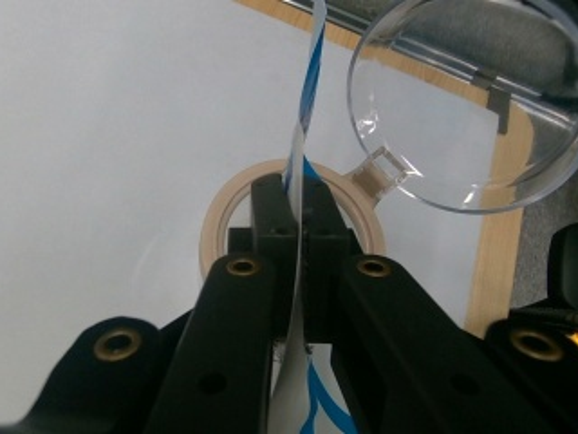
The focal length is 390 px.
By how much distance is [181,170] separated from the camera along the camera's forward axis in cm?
25.9

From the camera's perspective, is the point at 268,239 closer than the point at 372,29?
Yes

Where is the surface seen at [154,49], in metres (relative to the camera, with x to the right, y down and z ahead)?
(-0.100, -0.124, 0.281)

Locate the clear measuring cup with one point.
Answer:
(479, 100)

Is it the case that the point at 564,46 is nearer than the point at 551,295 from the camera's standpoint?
Yes

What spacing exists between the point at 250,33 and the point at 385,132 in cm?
19.5

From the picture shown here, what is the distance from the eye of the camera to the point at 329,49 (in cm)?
32.2

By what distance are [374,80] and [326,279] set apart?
89 millimetres

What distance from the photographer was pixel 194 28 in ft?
0.97

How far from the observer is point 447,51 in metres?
0.14

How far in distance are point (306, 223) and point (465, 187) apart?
0.09 m

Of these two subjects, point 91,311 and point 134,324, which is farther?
point 91,311

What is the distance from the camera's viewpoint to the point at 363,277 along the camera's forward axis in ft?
0.26

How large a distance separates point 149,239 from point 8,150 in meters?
0.11

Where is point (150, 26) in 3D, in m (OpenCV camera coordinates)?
(-0.105, -0.144, 0.286)

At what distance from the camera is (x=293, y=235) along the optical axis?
9.0 cm

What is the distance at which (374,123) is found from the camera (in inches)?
6.17

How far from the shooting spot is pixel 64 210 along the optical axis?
0.23m
